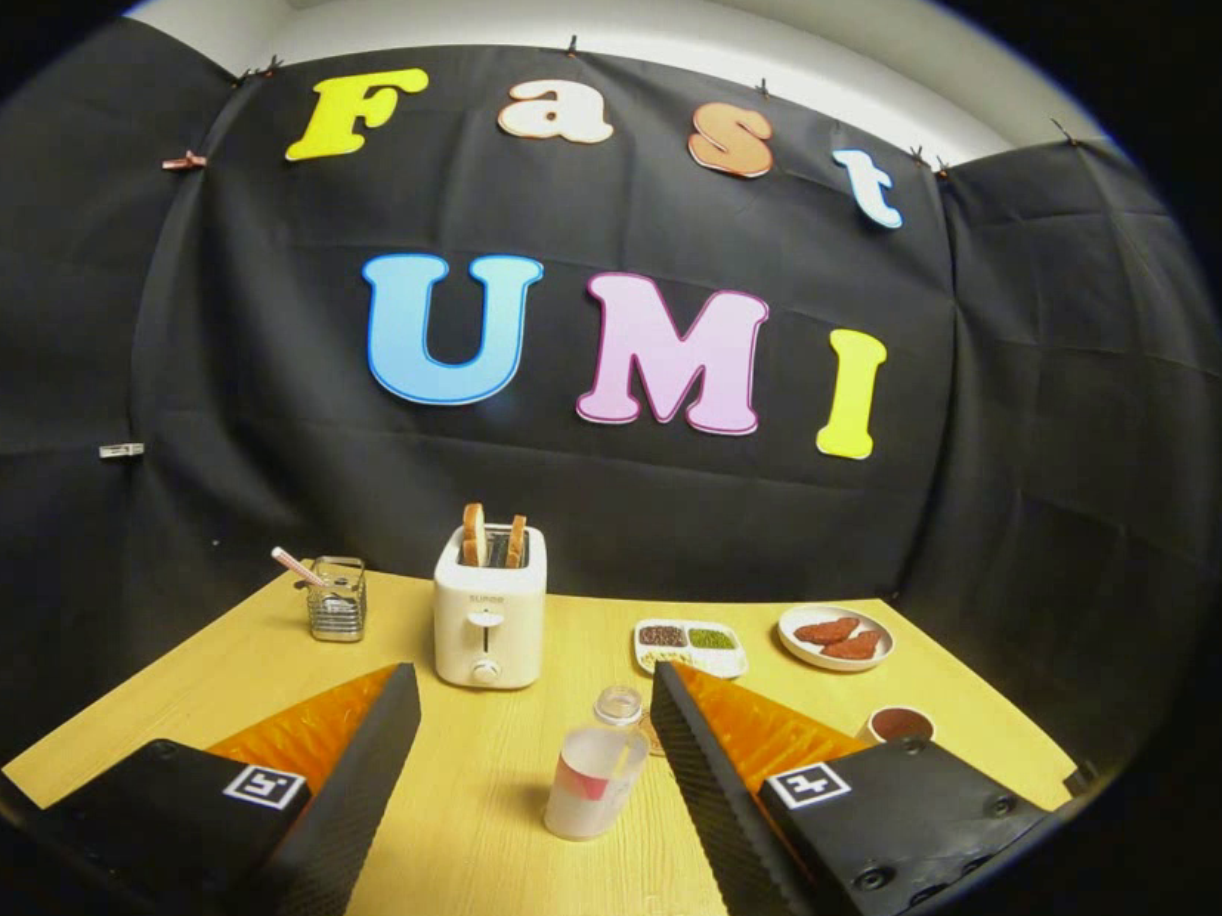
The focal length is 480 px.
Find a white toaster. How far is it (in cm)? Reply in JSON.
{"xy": [491, 599], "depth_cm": 45.6}
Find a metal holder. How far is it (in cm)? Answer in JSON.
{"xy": [339, 606], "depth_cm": 53.3}
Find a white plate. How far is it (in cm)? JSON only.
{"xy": [811, 613], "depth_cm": 67.8}
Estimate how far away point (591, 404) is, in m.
0.807
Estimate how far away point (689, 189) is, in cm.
76.3
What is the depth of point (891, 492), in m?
0.906
